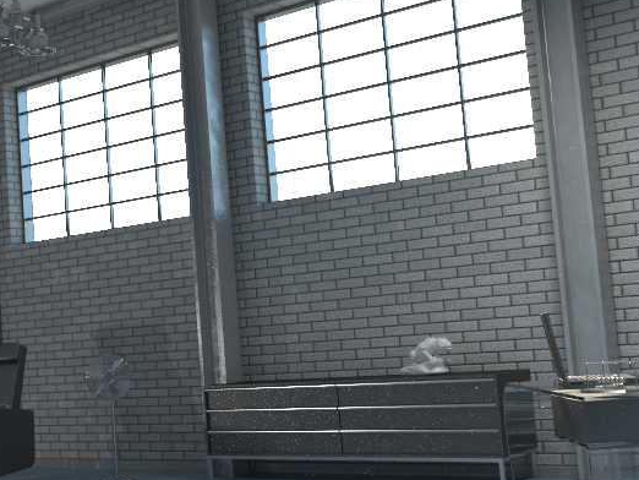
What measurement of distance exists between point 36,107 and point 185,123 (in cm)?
232

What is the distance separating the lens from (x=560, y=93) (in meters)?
6.75

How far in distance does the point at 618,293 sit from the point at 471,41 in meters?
2.00

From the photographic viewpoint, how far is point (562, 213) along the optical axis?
264 inches

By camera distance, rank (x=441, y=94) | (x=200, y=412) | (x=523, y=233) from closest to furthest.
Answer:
(x=523, y=233) → (x=441, y=94) → (x=200, y=412)

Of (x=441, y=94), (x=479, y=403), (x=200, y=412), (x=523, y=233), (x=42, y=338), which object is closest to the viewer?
(x=479, y=403)

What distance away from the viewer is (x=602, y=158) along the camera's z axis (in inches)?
269

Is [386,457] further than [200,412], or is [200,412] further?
[200,412]

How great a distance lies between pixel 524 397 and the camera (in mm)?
4959

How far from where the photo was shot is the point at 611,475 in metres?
3.63

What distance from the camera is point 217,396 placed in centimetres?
772

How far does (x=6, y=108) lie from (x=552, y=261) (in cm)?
540

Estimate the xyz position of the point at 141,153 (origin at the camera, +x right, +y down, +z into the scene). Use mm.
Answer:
(-1516, -736, 9151)

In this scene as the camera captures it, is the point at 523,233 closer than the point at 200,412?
Yes

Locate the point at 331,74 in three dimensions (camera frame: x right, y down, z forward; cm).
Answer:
(8, -124, 814)

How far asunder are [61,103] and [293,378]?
355cm

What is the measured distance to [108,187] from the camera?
30.6 ft

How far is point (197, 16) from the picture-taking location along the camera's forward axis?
26.9ft

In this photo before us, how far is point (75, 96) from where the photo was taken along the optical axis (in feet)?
31.5

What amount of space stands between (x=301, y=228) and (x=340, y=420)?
1.55 metres

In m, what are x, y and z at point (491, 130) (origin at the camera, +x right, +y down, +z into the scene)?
(1.15, -0.74, 7.44)

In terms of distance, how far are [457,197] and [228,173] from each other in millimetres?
1941

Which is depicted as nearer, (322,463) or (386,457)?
(386,457)
